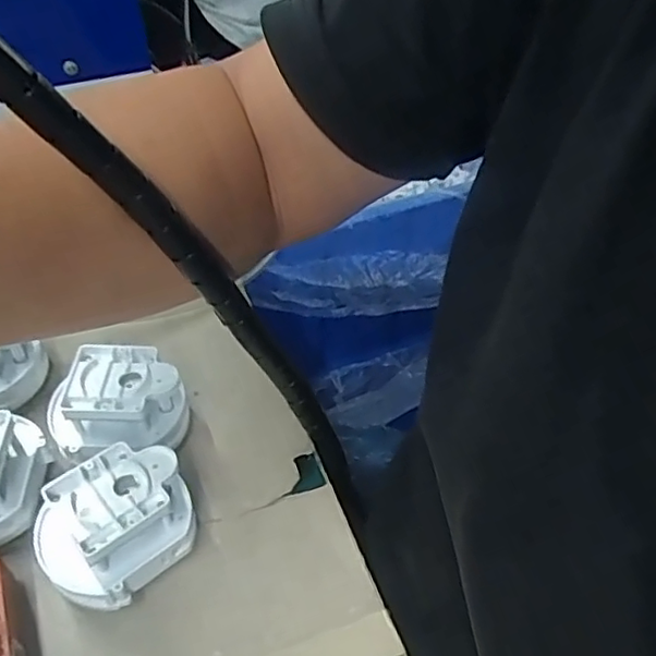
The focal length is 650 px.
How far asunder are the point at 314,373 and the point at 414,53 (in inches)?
29.63

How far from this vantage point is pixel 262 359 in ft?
1.015

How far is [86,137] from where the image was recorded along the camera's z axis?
0.694 feet

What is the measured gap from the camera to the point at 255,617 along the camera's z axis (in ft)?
1.007

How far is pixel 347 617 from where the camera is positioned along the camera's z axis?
30.6cm

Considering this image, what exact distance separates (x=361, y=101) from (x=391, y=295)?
627 mm

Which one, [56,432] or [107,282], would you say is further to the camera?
[56,432]

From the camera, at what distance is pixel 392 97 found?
0.249 m

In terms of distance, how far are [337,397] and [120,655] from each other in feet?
2.293

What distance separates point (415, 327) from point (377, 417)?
0.162 meters

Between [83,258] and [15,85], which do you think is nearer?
[15,85]

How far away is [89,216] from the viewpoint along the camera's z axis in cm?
22.3

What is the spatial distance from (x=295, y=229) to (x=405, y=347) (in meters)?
0.732

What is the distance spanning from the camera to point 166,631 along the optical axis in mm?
300

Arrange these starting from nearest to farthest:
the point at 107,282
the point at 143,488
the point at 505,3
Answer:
the point at 505,3 < the point at 107,282 < the point at 143,488

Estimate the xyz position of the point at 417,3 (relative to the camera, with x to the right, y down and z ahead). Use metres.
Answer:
(0.033, -0.117, 0.238)

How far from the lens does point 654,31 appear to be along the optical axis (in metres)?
0.180

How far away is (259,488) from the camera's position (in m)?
0.354

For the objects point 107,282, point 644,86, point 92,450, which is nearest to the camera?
point 644,86

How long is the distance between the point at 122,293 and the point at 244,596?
0.159 metres

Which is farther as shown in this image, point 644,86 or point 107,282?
point 107,282

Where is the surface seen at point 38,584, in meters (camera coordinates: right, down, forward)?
(-0.138, 0.124, 0.314)

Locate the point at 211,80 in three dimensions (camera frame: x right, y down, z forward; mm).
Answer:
(-51, -110, 296)
